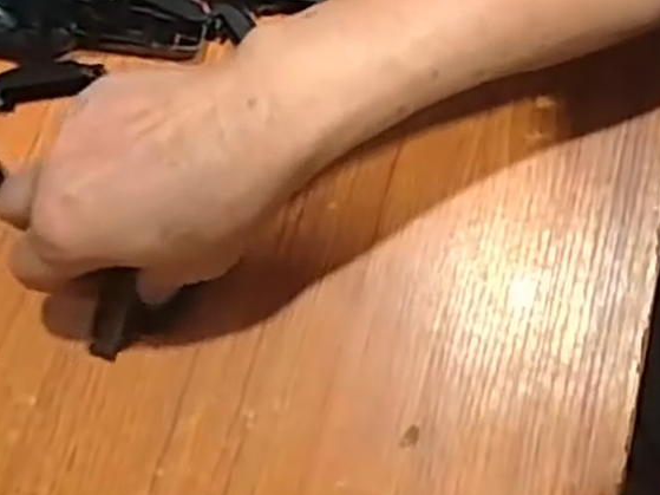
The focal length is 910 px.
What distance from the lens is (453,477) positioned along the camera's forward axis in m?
0.379

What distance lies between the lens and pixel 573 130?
407 millimetres

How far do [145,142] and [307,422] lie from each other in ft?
0.449

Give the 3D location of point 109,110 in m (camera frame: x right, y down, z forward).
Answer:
(-0.078, -0.050, 0.338)

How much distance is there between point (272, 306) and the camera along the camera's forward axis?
40.7cm

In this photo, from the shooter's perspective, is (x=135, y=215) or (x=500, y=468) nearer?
(x=135, y=215)

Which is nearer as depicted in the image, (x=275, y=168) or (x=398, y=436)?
(x=275, y=168)

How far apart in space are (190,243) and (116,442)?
0.369 feet

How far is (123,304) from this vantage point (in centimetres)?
40.6

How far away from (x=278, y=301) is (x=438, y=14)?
15.3cm

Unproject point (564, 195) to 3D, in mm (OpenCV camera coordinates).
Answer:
(104, -23, 398)

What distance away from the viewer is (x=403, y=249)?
0.401 meters

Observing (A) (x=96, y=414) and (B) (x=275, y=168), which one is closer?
(B) (x=275, y=168)

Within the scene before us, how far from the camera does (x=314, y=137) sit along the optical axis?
12.25 inches

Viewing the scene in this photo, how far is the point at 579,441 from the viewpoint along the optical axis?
37.4 centimetres

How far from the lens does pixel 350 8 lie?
12.48 inches

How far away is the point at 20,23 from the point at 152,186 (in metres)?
0.169

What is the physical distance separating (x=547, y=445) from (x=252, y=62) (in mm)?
194

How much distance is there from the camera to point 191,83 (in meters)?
0.329

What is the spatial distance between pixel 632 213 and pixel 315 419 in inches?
6.31

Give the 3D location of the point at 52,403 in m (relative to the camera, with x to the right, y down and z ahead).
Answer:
(-0.112, 0.062, 0.409)
